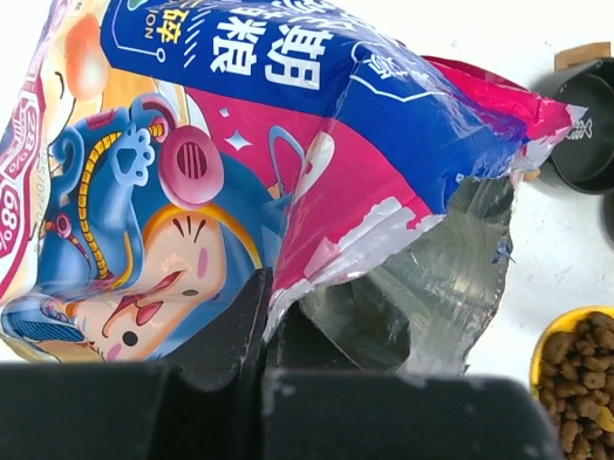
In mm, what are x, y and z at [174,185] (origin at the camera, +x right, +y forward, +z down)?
(-49, 169, -16)

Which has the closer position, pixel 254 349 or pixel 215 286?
pixel 254 349

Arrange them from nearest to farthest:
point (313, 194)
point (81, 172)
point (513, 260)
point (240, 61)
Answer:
point (313, 194) < point (240, 61) < point (81, 172) < point (513, 260)

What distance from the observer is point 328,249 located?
0.372 feet

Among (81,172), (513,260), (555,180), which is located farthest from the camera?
(513,260)

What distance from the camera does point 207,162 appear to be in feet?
0.537

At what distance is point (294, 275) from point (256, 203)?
0.053 meters

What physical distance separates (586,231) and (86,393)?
0.587 m

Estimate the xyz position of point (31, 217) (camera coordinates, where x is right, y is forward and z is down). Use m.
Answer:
(-0.122, 0.199, -0.006)

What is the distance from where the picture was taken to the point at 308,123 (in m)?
0.148

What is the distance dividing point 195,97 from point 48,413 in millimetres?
147

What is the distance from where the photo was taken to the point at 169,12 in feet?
0.547

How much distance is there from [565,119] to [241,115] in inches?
4.66

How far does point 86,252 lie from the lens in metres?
0.184

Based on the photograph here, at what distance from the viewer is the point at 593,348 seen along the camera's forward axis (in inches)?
20.32

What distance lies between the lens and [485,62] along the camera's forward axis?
0.456 meters

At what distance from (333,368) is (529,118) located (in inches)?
5.28

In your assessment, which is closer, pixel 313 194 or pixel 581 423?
pixel 313 194

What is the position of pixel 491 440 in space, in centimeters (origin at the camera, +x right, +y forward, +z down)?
(1.2, 3.1, 1.4)

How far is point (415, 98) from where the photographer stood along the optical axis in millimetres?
129

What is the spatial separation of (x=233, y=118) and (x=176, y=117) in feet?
0.079

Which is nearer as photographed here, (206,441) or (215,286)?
(206,441)

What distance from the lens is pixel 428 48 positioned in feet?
1.436
